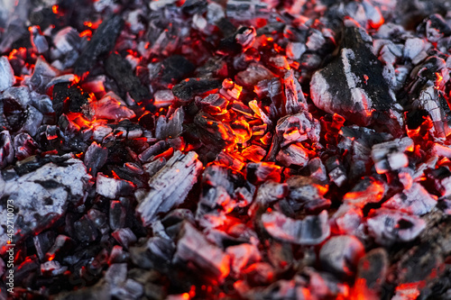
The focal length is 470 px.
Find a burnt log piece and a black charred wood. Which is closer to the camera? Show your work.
Burnt log piece: at (356, 85), depth ~ 34.5 cm
Black charred wood: at (99, 44), depth ~ 39.9 cm
Compare the depths: 34.5 < 39.9
Closer to the camera: burnt log piece
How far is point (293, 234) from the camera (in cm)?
28.7
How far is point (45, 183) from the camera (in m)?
0.32
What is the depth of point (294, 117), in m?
0.33
